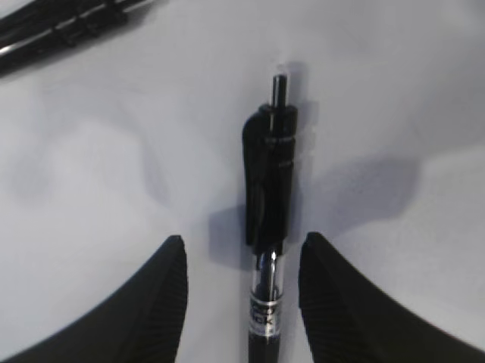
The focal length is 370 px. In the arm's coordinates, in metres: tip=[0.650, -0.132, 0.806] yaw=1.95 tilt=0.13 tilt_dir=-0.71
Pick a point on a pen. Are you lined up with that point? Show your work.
Pen: pixel (268, 132)
Going straight down, the gripper lands at: (241, 237)
Gap right in the image ≈ 0.008 m
Gap up in the image ≈ 0.039 m
Image right, in the arm's axes = (cos(yaw), sin(yaw)) = (cos(1.95), sin(1.95)) = (-0.370, 0.929)
Image up, in the arm's axes = (-sin(yaw), cos(yaw)) = (-0.929, -0.370)
Move = gap right × image right + gap up × image up = 0.008 × (-0.370, 0.929) + 0.039 × (-0.929, -0.370) = (-0.039, -0.007) m
Goal = tip + move = (0.650, -0.132) + (-0.039, -0.007) = (0.611, -0.139) m
Distance to move = √((-0.039)² + (-0.007)²) = 0.040 m
Lined up (within 0.02 m)? 0.040 ≥ 0.02, so no
